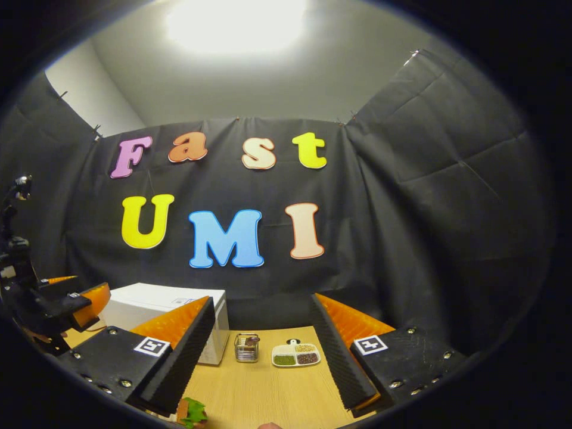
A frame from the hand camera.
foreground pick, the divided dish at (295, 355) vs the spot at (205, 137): divided dish at (295, 355)
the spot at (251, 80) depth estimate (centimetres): 156.6
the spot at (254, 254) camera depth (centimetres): 85.5
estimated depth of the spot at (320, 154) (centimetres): 104.9
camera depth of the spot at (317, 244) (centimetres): 91.1
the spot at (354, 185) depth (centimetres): 97.5
